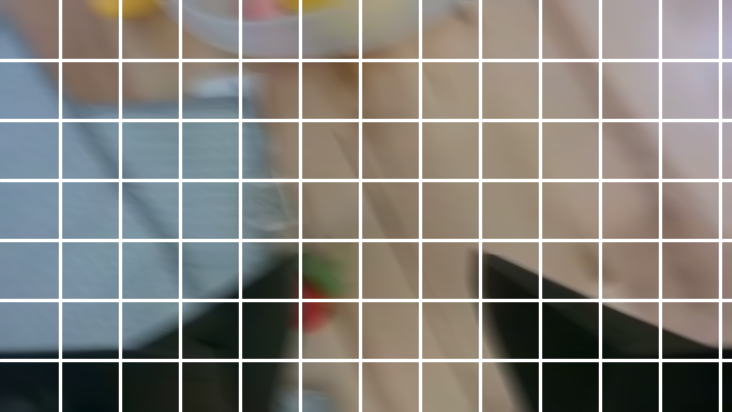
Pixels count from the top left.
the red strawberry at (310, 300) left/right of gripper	left
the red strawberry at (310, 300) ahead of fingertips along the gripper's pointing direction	38 millimetres
